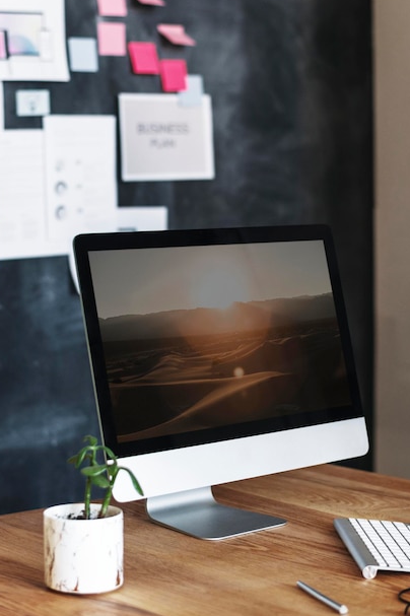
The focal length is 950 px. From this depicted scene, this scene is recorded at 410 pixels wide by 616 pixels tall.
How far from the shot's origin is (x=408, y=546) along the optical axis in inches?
55.7

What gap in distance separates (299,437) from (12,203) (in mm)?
1063

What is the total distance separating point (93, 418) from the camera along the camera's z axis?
8.23 ft

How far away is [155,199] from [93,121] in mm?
272

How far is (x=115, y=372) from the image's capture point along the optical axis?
147 cm

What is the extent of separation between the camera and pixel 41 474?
242 cm

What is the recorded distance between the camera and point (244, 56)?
2740mm

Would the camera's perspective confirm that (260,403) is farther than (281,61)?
No

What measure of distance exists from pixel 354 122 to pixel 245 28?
47cm

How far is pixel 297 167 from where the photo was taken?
287cm

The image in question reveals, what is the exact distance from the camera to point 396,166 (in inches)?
114

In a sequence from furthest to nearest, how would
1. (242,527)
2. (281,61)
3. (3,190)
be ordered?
(281,61), (3,190), (242,527)

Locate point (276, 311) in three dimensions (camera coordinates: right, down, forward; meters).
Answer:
(0.12, 0.01, 1.66)

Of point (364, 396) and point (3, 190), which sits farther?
point (364, 396)

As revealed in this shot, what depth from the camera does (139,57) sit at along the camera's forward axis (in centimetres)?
253

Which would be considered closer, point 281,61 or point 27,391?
point 27,391

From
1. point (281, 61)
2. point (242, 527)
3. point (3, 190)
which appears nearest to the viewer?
point (242, 527)

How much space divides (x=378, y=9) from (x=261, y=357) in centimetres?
170

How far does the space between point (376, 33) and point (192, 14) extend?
0.64 metres

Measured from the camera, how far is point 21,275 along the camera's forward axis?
2363 mm

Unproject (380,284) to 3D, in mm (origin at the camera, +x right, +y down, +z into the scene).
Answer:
(548, -73, 2978)

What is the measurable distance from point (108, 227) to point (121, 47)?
48 cm

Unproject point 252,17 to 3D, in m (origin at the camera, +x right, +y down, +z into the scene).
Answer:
(0.14, -0.84, 2.75)
